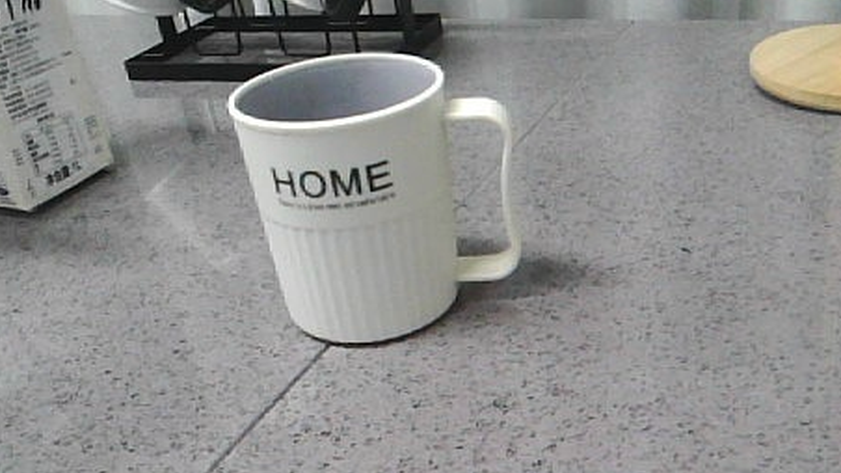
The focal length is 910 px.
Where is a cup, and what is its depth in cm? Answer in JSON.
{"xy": [341, 133], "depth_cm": 32.1}
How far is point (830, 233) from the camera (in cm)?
41.3
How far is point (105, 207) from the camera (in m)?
0.520
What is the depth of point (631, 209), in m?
0.453
